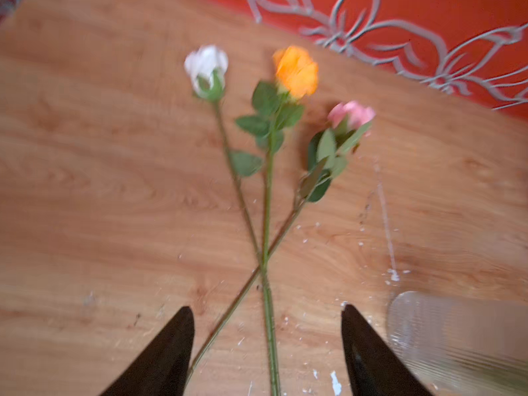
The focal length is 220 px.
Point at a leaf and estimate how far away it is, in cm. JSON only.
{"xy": [245, 161], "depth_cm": 30.0}
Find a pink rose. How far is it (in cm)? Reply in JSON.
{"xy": [361, 114], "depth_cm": 31.4}
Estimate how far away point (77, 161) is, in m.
0.254
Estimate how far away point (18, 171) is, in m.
0.237
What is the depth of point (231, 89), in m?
0.337
